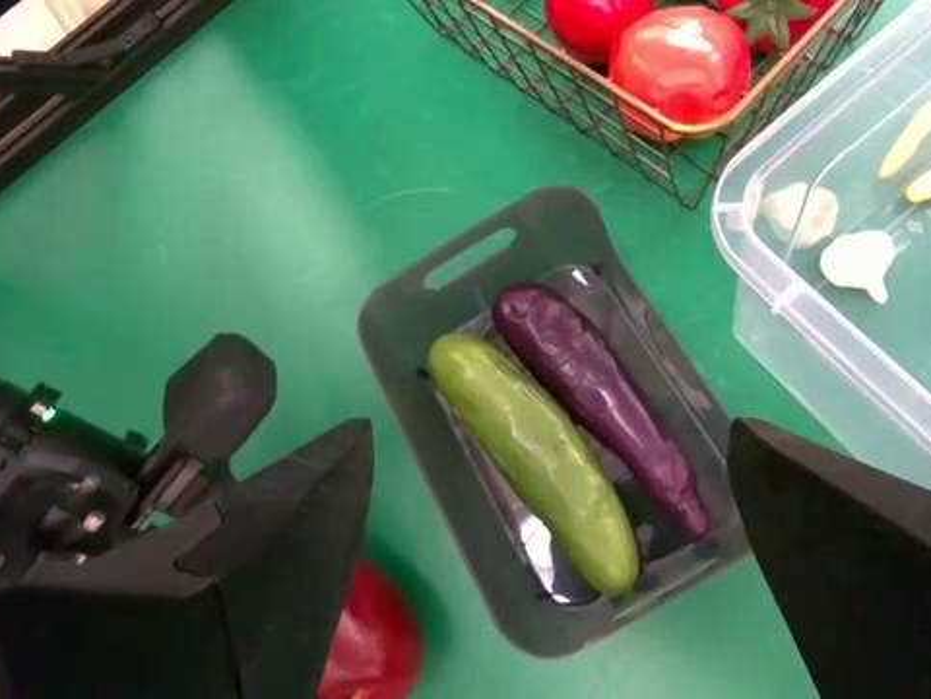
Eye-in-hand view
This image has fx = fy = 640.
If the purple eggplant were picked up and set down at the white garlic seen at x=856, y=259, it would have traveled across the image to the right.
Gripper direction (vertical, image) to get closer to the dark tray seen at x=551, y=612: down.
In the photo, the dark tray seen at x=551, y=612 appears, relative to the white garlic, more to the left.
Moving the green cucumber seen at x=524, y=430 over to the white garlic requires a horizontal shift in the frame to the right.
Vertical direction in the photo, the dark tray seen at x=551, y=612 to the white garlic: up.
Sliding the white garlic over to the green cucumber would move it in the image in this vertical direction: down.
